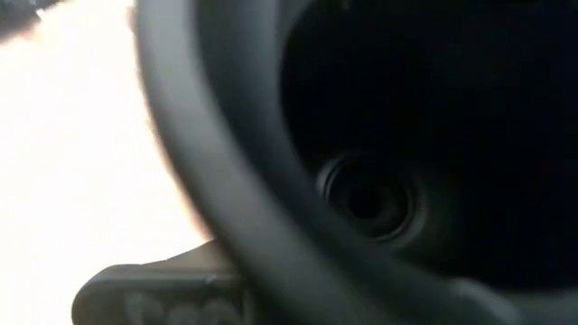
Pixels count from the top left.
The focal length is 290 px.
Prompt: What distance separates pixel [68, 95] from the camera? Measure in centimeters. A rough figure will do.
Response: about 44 centimeters

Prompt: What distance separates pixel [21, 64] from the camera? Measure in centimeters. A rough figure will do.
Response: about 46 centimeters

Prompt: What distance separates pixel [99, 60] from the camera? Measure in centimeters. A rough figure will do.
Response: about 48 centimeters

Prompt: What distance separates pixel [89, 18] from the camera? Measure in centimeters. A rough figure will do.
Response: about 51 centimeters

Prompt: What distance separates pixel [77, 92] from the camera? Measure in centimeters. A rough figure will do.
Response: about 45 centimeters

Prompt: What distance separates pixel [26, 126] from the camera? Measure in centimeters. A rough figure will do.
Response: about 42 centimeters

